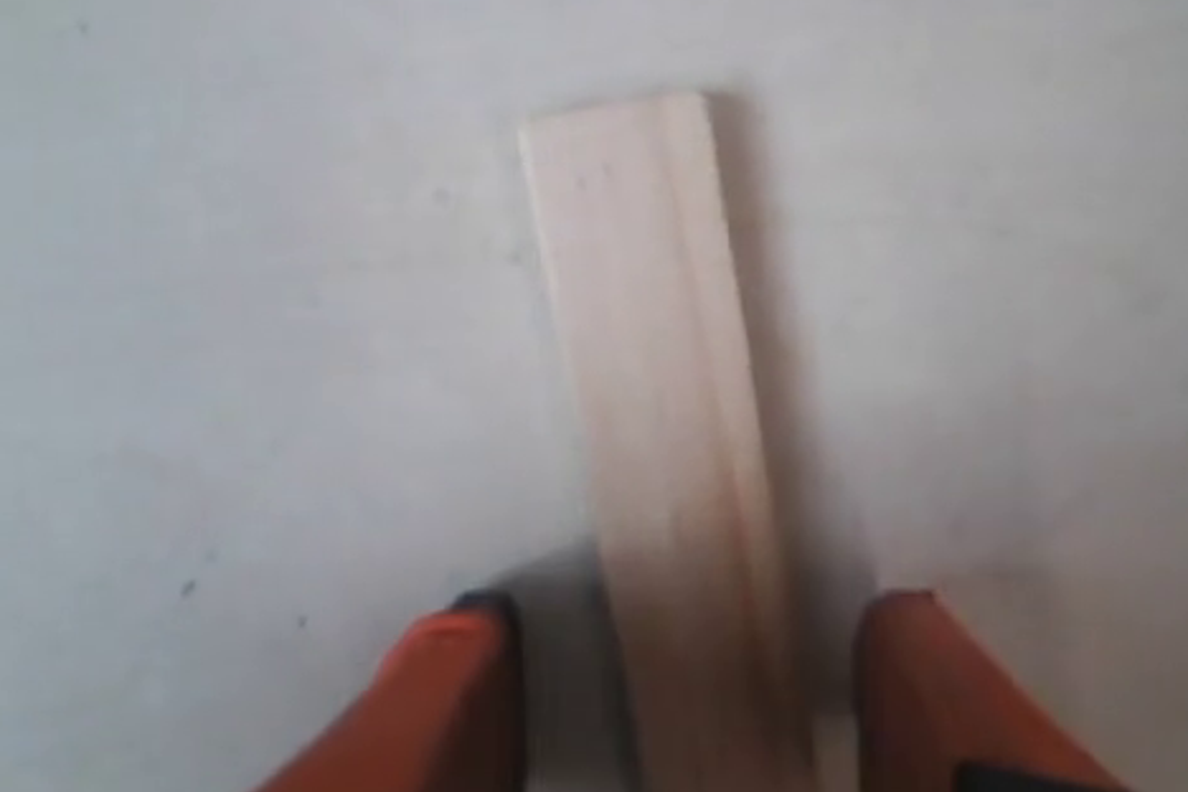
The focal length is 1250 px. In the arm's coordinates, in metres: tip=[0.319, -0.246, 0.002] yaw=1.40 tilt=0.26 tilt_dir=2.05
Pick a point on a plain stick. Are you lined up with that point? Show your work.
Plain stick: pixel (666, 486)
Where the gripper would land: (701, 683)
Offset right in the picture ≈ -0.003 m
Offset up in the picture ≈ 0.020 m
Picture right, in the arm's axes = (cos(yaw), sin(yaw)) = (cos(1.40), sin(1.40)) = (0.170, 0.985)
Picture up, in the arm's axes = (-sin(yaw), cos(yaw)) = (-0.985, 0.170)
Move = offset right × picture right + offset up × picture up = -0.003 × (0.170, 0.985) + 0.020 × (-0.985, 0.170) = (-0.020, 0.000) m
Target = tip + move = (0.319, -0.246) + (-0.020, 0.000) = (0.299, -0.246) m
Length of the move = √((-0.020)² + 0.000²) = 0.02000 m
Lined up (within 0.02 m)? 0.02000 ≥ 0.02, so no
